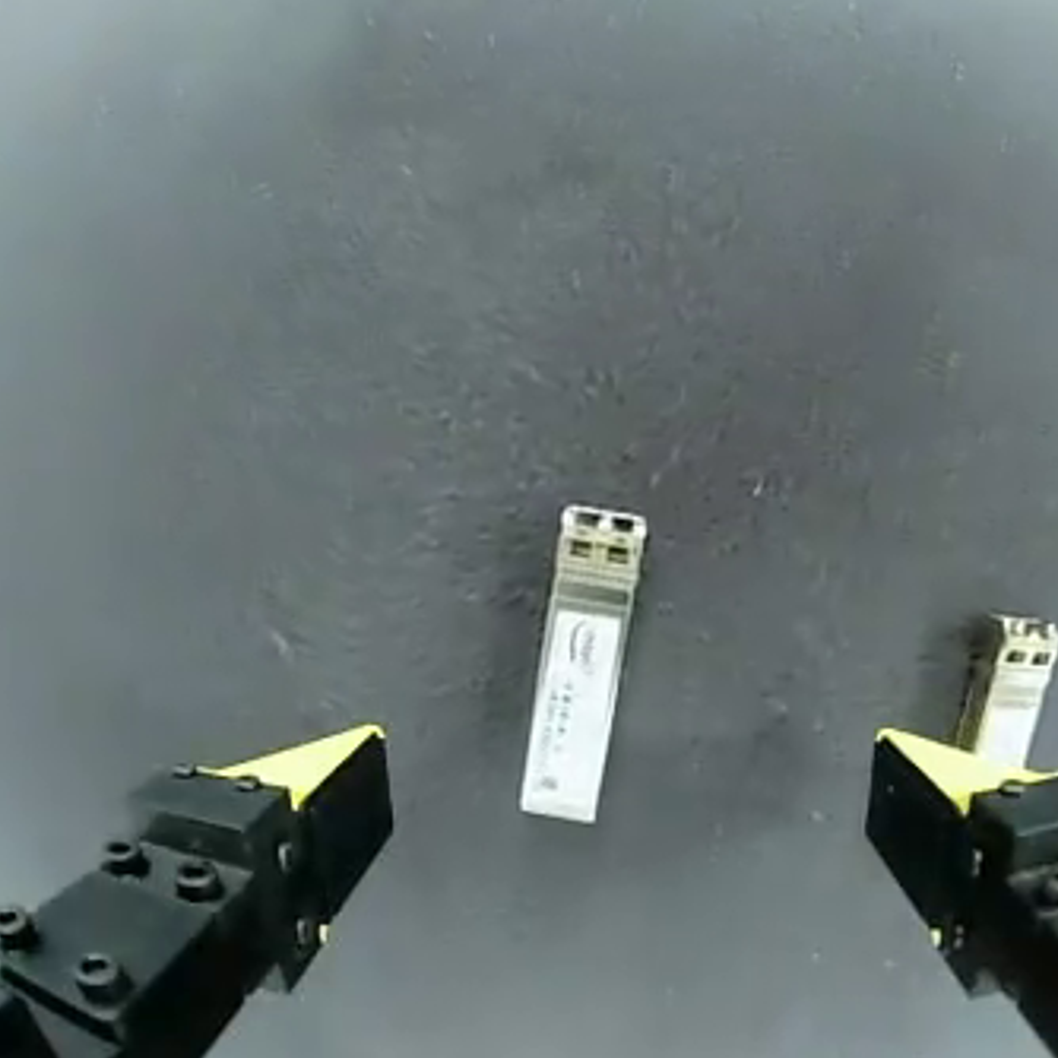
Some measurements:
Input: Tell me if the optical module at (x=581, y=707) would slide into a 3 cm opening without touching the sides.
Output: yes
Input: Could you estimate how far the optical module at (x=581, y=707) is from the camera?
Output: It's roughly 108 mm from the lens.
